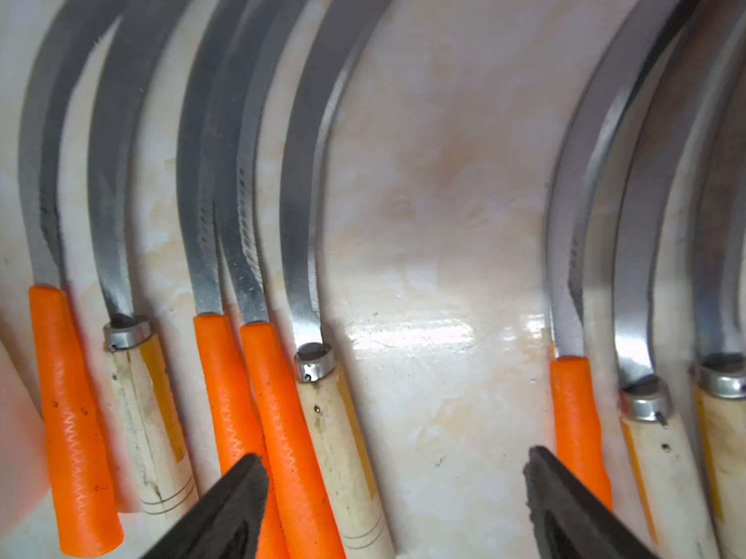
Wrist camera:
Going 3.4 inches along the direction the fingers point: short of the wooden handle seen at (339, 447) still? Reply YES or NO. NO
Going 1 inch along the direction the fingers point: short of the orange handle seen at (287, 432) still? Reply YES or NO. YES
what sideways move puts the gripper in line with the orange handle seen at (287, 432) in inches? Count right as positive. -2.1
Is the wooden handle seen at (339, 447) left or right of the gripper, and by how much in inches? Count right as positive. -1.0
